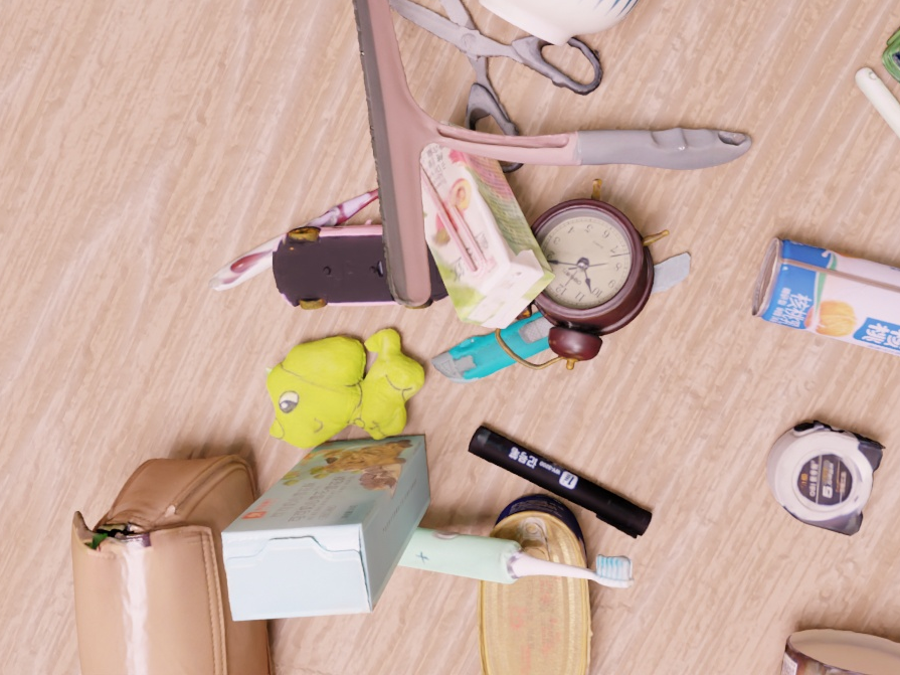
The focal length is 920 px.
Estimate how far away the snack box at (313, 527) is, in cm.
55.0
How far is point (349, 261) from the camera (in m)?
0.585
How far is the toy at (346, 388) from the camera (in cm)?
61.3
